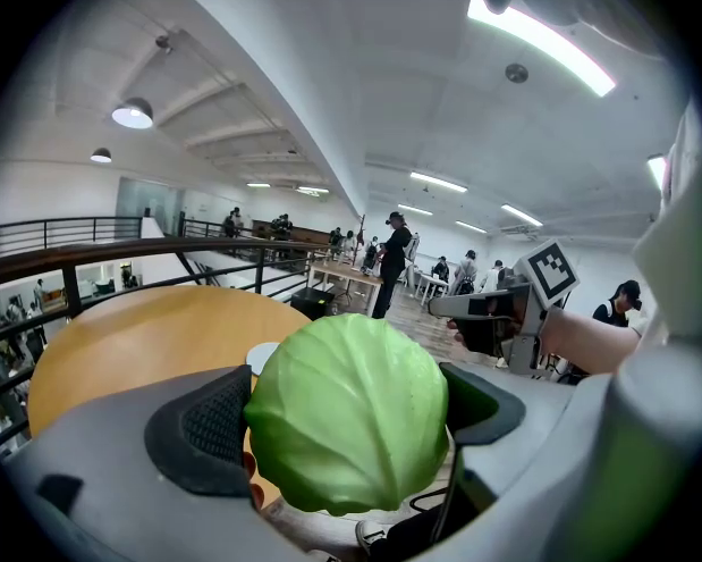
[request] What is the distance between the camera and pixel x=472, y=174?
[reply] 342.1 centimetres
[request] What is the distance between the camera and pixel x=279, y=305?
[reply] 80.9 centimetres
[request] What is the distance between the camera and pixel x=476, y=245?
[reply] 631.5 centimetres
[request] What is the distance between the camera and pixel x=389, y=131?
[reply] 291.8 centimetres
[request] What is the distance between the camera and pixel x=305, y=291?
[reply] 197.8 centimetres
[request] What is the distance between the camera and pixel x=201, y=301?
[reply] 62.1 centimetres
